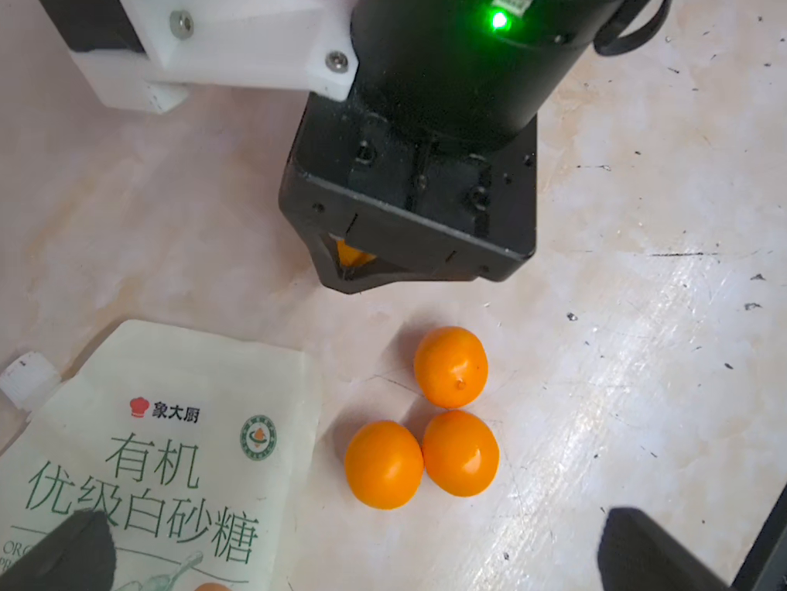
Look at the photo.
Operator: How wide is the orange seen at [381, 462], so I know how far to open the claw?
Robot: About 0.032 meters
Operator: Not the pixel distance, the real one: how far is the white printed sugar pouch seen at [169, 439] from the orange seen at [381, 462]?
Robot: About 0.094 meters
